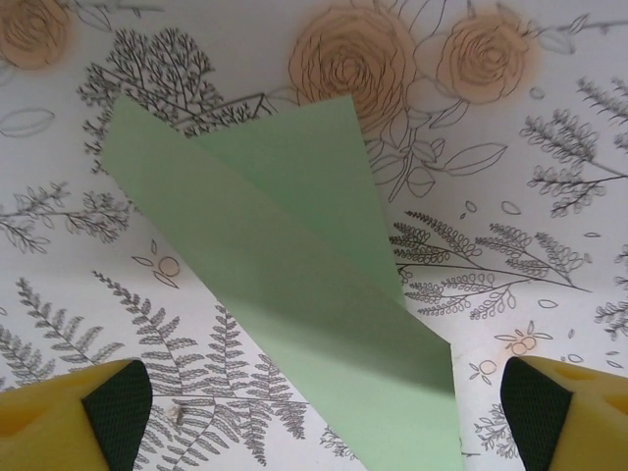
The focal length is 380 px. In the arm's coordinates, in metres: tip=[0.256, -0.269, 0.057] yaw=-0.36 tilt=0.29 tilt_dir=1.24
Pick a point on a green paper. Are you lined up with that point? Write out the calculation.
Green paper: pixel (306, 159)
Spot straight below the gripper: (324, 313)
Gap right in the image: about -0.005 m
Gap up in the image: about 0.054 m
Image right, in the arm's axes = (cos(yaw), sin(yaw)) = (cos(-0.36), sin(-0.36)) = (0.936, -0.352)
Image up, in the arm's axes = (-sin(yaw), cos(yaw)) = (0.352, 0.936)
Move = gap right * image right + gap up * image up = -0.005 * (0.936, -0.352) + 0.054 * (0.352, 0.936) = (0.014, 0.052) m
Target = tip + move = (0.256, -0.269) + (0.014, 0.052) = (0.270, -0.217) m
Distance to move = sqrt(0.014^2 + 0.052^2) = 0.054 m
Lined up (within 0.02 m)? 0.054 >= 0.02, so no
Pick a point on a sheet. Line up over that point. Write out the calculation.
Sheet: pixel (506, 162)
Spot straight below the gripper: (324, 313)
Gap right in the image: about 0.061 m
Gap up in the image: about 0.052 m
Image right, in the arm's axes = (cos(yaw), sin(yaw)) = (cos(-0.36), sin(-0.36)) = (0.936, -0.352)
Image up, in the arm's axes = (-sin(yaw), cos(yaw)) = (0.352, 0.936)
Move = gap right * image right + gap up * image up = 0.061 * (0.936, -0.352) + 0.052 * (0.352, 0.936) = (0.075, 0.027) m
Target = tip + move = (0.256, -0.269) + (0.075, 0.027) = (0.331, -0.242) m
Distance to move = sqrt(0.075^2 + 0.027^2) = 0.080 m
Lined up before the move (within 0.02 m)? 0.080 >= 0.02, so no
